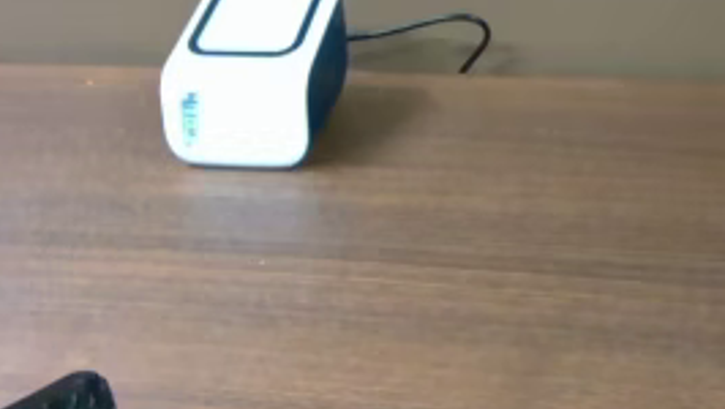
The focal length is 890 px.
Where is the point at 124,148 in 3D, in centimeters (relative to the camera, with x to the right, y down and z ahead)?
(-14.4, -3.7, 59.2)

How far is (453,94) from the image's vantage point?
1.991ft

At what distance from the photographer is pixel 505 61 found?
635mm

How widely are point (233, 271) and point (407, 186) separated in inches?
4.25

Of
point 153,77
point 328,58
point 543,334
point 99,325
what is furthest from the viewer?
point 153,77

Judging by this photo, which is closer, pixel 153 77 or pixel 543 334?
pixel 543 334

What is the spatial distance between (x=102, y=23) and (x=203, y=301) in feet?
1.159

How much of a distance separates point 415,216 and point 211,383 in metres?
0.140

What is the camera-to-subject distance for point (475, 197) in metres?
0.490

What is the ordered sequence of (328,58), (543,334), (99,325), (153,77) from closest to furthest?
1. (543,334)
2. (99,325)
3. (328,58)
4. (153,77)

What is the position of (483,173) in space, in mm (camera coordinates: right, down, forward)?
(71, -18, 512)

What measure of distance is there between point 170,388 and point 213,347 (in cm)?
2.7

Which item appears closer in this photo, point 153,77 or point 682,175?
point 682,175

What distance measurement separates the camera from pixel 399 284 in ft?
1.425

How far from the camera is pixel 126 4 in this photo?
701 millimetres

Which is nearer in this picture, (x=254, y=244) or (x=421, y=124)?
(x=254, y=244)

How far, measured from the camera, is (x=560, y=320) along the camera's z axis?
396mm

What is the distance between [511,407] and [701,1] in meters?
0.348

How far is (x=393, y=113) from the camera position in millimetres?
592

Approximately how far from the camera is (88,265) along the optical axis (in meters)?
0.481

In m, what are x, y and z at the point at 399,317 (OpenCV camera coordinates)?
(0.018, 0.050, 0.413)

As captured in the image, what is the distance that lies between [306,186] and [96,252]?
0.112 meters

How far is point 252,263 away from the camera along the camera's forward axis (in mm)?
464
